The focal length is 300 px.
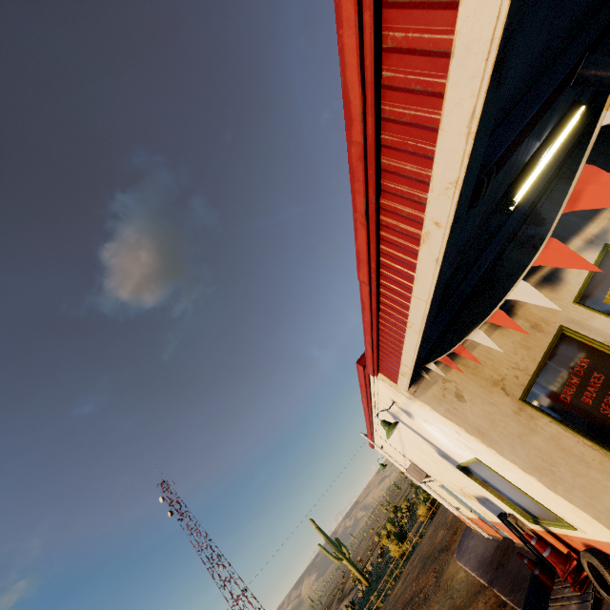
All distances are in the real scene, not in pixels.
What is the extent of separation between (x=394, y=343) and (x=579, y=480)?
10.9 feet

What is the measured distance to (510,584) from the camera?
25.2 ft

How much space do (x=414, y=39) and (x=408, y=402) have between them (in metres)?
5.56

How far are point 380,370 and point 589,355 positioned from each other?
11.6 ft

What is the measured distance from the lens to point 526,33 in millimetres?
2279

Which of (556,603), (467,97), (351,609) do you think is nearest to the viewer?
(467,97)

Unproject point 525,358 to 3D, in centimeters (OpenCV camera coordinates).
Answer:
(389, 95, 538)

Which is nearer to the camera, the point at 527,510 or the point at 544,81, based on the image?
the point at 544,81

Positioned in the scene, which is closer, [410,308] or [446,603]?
[410,308]

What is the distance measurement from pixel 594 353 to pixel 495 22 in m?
6.15

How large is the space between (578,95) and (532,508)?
7.76m

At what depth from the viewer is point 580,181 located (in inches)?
67.7

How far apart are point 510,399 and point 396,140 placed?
4.98 m

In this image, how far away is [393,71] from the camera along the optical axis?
1.67 metres

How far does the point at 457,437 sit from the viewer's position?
5.35m

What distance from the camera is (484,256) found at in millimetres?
6422

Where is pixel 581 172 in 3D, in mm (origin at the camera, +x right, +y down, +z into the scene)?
(1527, -733, 1682)

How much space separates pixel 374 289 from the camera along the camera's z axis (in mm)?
3406

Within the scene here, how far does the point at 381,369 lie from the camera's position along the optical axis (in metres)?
5.51

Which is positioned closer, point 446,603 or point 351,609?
point 446,603

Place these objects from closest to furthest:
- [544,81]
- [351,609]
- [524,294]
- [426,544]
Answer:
[524,294], [544,81], [426,544], [351,609]

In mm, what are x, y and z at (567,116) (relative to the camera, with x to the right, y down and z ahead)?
(4705, -3373, 5465)

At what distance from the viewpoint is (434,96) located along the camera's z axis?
1626mm
